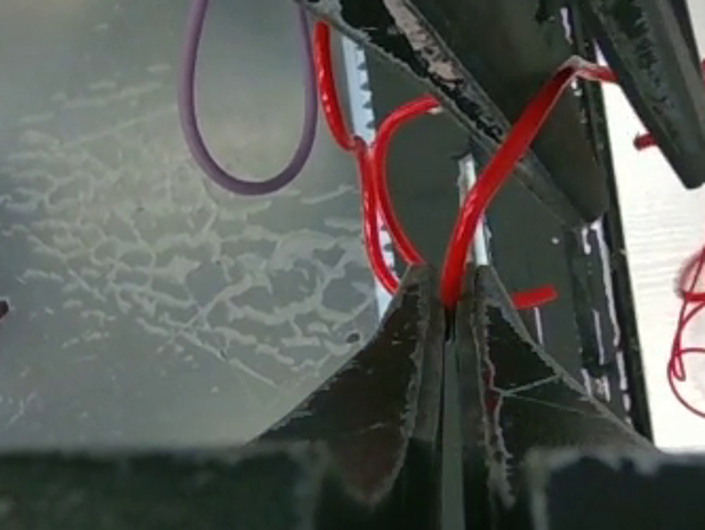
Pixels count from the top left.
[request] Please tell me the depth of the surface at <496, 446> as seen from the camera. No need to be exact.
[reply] 8 centimetres
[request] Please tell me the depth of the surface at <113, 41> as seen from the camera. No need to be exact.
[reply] 58 centimetres
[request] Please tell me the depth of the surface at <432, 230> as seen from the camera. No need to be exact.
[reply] 47 centimetres
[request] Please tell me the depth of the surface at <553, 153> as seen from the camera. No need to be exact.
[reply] 13 centimetres
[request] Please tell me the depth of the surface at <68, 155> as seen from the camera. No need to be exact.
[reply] 61 centimetres
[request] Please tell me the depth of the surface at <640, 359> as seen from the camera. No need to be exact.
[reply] 43 centimetres
